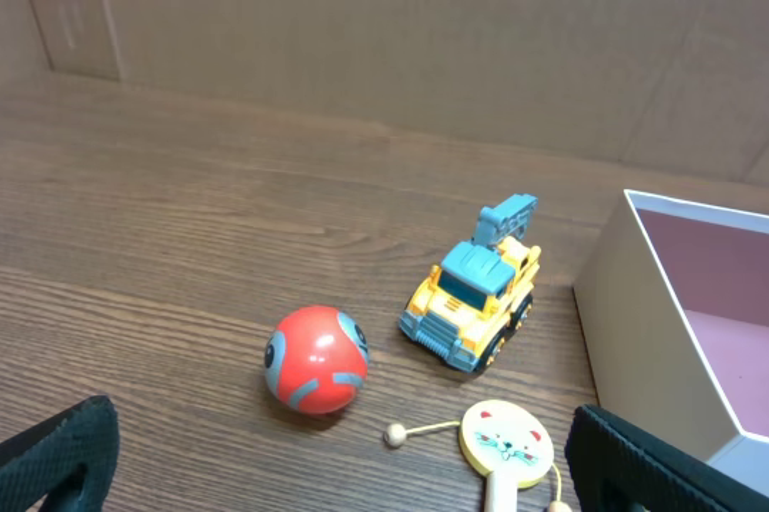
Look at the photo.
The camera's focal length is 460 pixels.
Question: If you ran np.fliplr on the photo, which side would the yellow cat-face rattle drum appear on, left or right?
[A] left
[B] right
Answer: [A]

Question: If a plate must go to the left of both the yellow cat-face rattle drum and the red ball in the image, which one must it go beside, the yellow cat-face rattle drum or the red ball?
[A] the red ball
[B] the yellow cat-face rattle drum
Answer: [A]

Question: Cropping away the lower part of the picture bit by bit, which of the yellow cat-face rattle drum or the red ball is the last to remain?
[A] the red ball
[B] the yellow cat-face rattle drum
Answer: [A]

